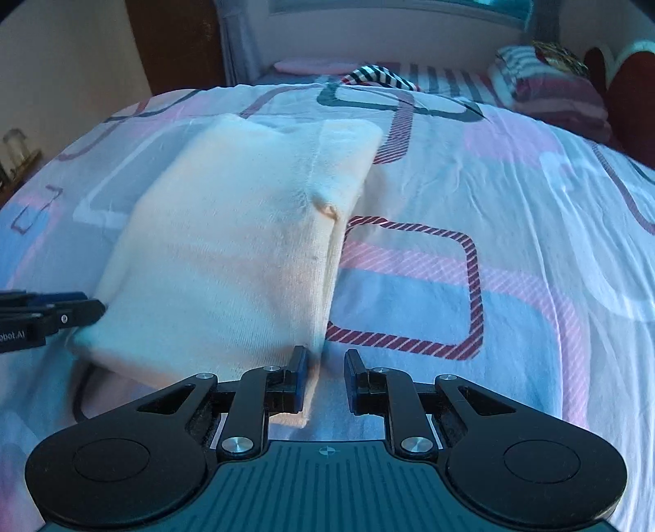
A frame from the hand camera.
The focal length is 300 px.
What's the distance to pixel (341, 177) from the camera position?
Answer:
Somewhere near 0.175 metres.
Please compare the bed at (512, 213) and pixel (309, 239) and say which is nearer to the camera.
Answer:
Pixel (309, 239), by the look of it.
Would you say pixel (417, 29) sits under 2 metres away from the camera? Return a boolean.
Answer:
true
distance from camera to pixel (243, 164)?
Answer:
Maybe 0.196 metres.
